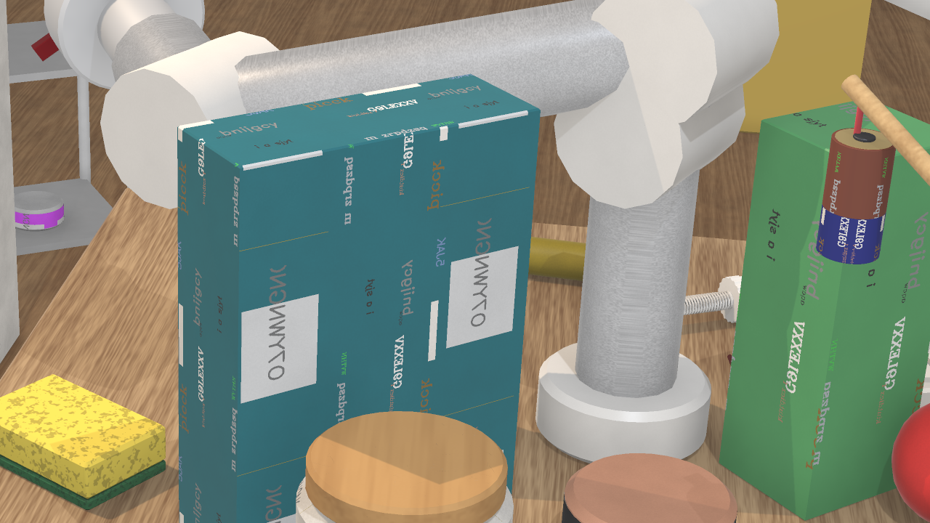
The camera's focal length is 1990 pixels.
Tell me the distance between the camera and the battery at (855, 196). In m, please.
=> 0.797
I want to know how far the box at (825, 327) is from the camera. In m, please.
=> 0.983
Determine the distance from the box at (825, 327) to the battery at (855, 196). In m, please.
=> 0.196
What depth would a depth sensor at the camera report for the sponge at (78, 442) (m)?
=> 1.004
Estimate the camera's range to pixel (548, 255). In m, please.
=> 1.267
What's the distance from my viewpoint to pixel (143, 421) (m)?
=> 1.026
